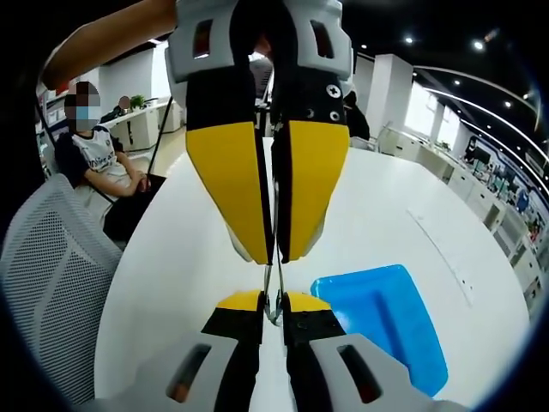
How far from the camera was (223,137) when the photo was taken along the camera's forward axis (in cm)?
4.7

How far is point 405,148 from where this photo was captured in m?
2.582

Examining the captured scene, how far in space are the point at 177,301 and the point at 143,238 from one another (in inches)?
4.87

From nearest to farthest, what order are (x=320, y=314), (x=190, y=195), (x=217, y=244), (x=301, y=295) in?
(x=320, y=314)
(x=301, y=295)
(x=217, y=244)
(x=190, y=195)

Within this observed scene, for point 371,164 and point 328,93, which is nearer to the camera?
point 328,93

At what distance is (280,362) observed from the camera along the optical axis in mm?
126

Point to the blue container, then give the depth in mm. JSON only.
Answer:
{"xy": [386, 322], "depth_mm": 156}

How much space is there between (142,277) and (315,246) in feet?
0.788

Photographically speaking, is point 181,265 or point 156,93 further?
point 156,93

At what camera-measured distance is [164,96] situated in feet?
10.275

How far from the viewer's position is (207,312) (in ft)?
0.521

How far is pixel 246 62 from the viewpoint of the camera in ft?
0.153

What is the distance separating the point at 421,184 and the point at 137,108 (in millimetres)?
4125

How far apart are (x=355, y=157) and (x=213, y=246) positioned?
0.590 meters

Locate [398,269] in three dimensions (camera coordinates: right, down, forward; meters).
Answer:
(0.141, 0.069, 0.166)

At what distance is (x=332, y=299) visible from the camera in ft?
0.574

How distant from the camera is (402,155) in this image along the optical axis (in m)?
2.693

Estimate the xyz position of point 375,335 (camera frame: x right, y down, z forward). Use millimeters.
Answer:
(112, 141, 145)
